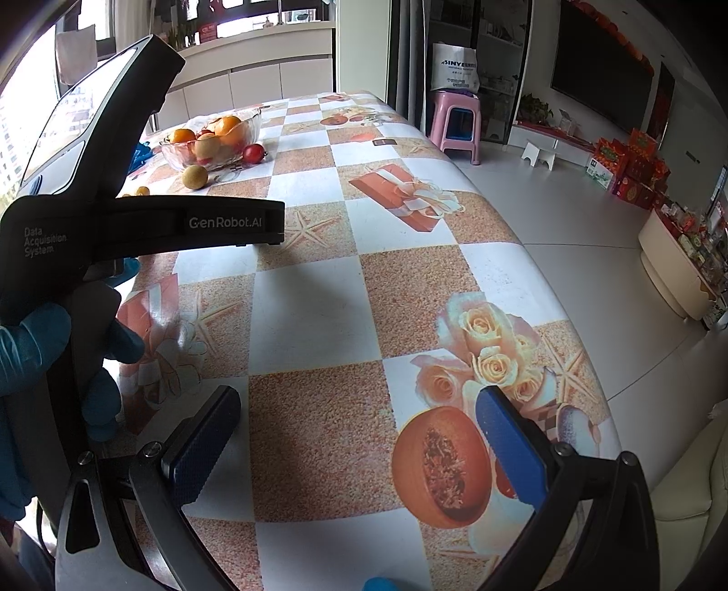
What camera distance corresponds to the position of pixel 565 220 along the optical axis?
1217 mm

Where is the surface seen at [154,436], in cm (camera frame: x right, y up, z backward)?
(-9.5, -5.9, -9.6)

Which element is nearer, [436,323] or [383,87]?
[436,323]

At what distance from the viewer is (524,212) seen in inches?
47.72

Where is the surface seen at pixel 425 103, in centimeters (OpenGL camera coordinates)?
(37.6, 114.3, -120.0)

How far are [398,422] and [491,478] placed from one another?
1.81 inches

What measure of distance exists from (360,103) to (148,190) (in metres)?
0.38

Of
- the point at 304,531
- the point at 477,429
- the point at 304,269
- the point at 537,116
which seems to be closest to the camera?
the point at 304,531

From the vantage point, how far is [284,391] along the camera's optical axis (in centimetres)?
11.4

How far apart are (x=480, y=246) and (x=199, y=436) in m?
0.18

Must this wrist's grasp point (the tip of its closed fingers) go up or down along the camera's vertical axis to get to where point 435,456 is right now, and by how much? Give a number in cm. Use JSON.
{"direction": "down", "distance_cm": 2.0}

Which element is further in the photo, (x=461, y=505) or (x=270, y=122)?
(x=270, y=122)

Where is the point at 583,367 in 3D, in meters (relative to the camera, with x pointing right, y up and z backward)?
(0.123, -0.031, -0.113)

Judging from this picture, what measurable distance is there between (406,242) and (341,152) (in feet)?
0.53

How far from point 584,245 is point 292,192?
1.56 m

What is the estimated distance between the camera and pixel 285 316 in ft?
0.45

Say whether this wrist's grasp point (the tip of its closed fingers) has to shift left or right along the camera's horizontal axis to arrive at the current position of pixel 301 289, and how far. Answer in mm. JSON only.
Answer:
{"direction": "left", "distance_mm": 31}

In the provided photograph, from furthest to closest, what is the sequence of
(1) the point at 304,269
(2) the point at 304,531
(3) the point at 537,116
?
(3) the point at 537,116, (1) the point at 304,269, (2) the point at 304,531

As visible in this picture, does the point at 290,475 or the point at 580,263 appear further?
the point at 580,263

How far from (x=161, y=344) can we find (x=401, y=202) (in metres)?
0.18

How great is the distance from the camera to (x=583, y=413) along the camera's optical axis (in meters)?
0.10

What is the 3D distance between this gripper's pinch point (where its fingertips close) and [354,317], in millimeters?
34

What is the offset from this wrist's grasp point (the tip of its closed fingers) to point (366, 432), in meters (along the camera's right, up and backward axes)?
(0.002, -0.012, 0.026)

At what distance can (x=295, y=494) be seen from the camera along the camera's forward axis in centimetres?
8.8

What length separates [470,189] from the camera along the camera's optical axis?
8.21 inches

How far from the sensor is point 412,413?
0.11 meters

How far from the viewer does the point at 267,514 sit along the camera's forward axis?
0.268 ft
